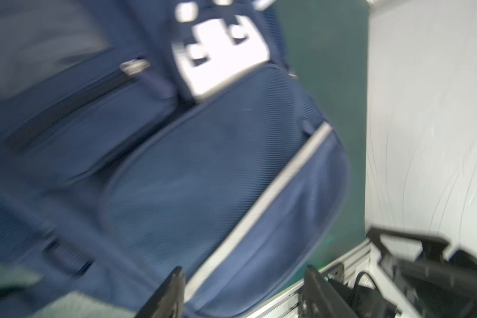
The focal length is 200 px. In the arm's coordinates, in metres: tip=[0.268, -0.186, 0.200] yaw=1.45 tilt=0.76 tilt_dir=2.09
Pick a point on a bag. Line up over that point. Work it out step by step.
Bag: pixel (156, 153)
Spot straight below the gripper: (180, 234)
Offset right in the picture: about -0.018 m
Offset up in the picture: about 0.061 m
Picture right, in the arm's axes = (cos(yaw), sin(yaw)) = (cos(1.45), sin(1.45)) = (0.121, 0.993)
Picture up, in the arm's axes = (-sin(yaw), cos(yaw)) = (-0.993, 0.121)
Move = offset right * picture right + offset up * picture up = -0.018 * (0.121, 0.993) + 0.061 * (-0.993, 0.121) = (-0.063, -0.010) m
New position = tip + move = (0.268, -0.186) + (-0.063, -0.010) = (0.205, -0.196) m
Length of the move = sqrt((-0.063)^2 + (-0.010)^2) = 0.064 m
Already lined up (within 0.02 m)? 0.064 >= 0.02, so no
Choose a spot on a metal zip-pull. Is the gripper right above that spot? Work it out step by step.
Metal zip-pull: pixel (133, 67)
Spot straight below the gripper: (180, 234)
Offset right in the picture: about -0.028 m
Offset up in the picture: about 0.124 m
Picture right, in the arm's axes = (cos(yaw), sin(yaw)) = (cos(1.45), sin(1.45)) = (0.121, 0.993)
Picture up, in the arm's axes = (-sin(yaw), cos(yaw)) = (-0.993, 0.121)
Move = offset right * picture right + offset up * picture up = -0.028 * (0.121, 0.993) + 0.124 * (-0.993, 0.121) = (-0.127, -0.013) m
New position = tip + move = (0.268, -0.186) + (-0.127, -0.013) = (0.141, -0.199) m
Length of the move = sqrt((-0.127)^2 + (-0.013)^2) = 0.128 m
Lined up (within 0.02 m)? 0.128 >= 0.02, so no
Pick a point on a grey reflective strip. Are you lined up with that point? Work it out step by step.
Grey reflective strip: pixel (249, 219)
Spot straight below the gripper: (180, 234)
Offset right in the picture: about 0.057 m
Offset up in the picture: about 0.005 m
Picture right, in the arm's axes = (cos(yaw), sin(yaw)) = (cos(1.45), sin(1.45)) = (0.121, 0.993)
Picture up, in the arm's axes = (-sin(yaw), cos(yaw)) = (-0.993, 0.121)
Move = offset right * picture right + offset up * picture up = 0.057 * (0.121, 0.993) + 0.005 * (-0.993, 0.121) = (0.002, 0.057) m
New position = tip + move = (0.268, -0.186) + (0.002, 0.057) = (0.270, -0.129) m
Length of the move = sqrt(0.002^2 + 0.057^2) = 0.057 m
Lined up (within 0.02 m)? 0.057 >= 0.02, so no
